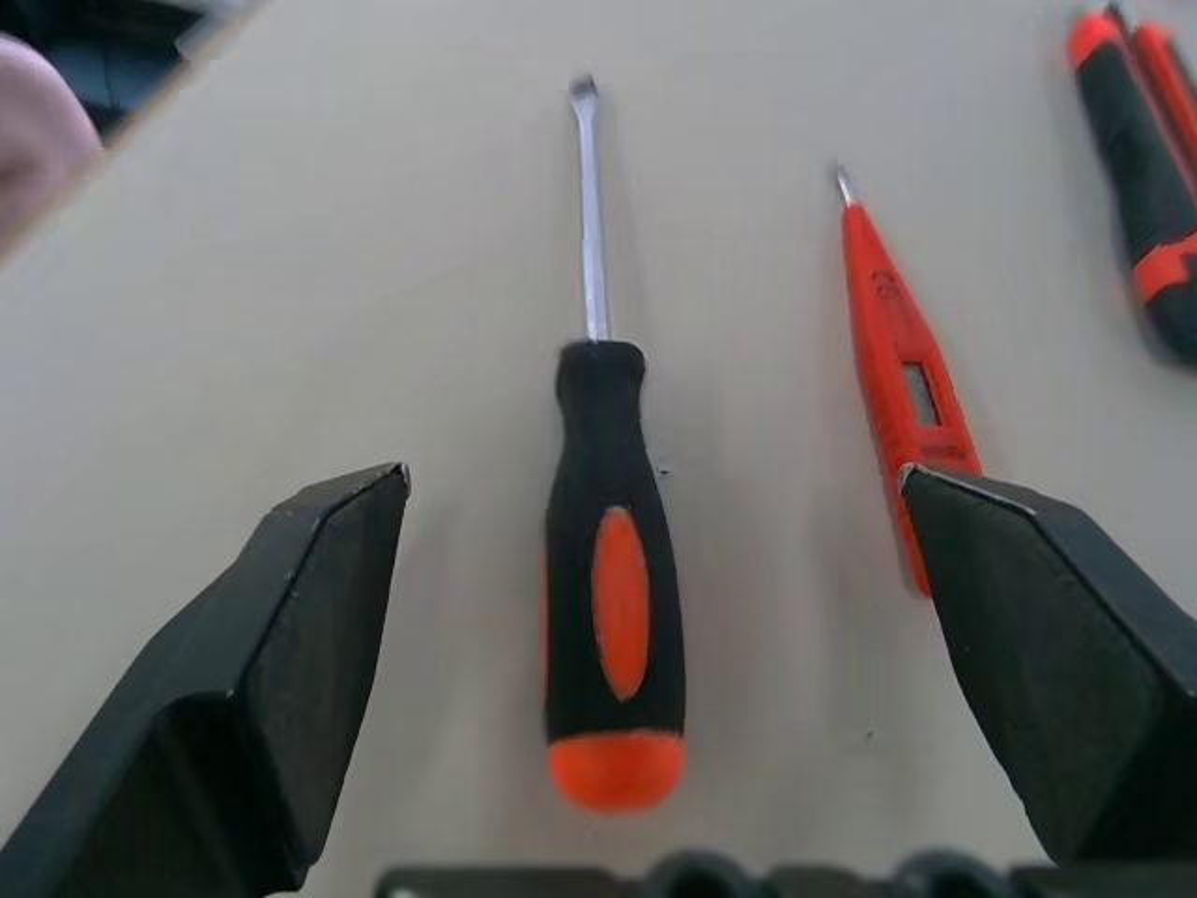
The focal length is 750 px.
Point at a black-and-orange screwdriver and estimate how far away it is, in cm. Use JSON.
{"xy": [1132, 75], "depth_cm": 22.2}
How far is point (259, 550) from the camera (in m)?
0.071
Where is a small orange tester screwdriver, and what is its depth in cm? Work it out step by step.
Pixel: (911, 403)
Opposite edges: (863, 387), (944, 362)
Apparent size = √((944 - 863)² + (387 - 362)²) = 85 px
Actual size ≈ 1.8 cm
Depth = focal length × actual size / apparent size = 750 × 1.8 / 85 = 15.9 cm
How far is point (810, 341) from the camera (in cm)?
17.4
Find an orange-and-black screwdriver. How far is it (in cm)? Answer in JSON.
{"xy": [612, 612], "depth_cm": 12.0}
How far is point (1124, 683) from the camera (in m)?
0.061
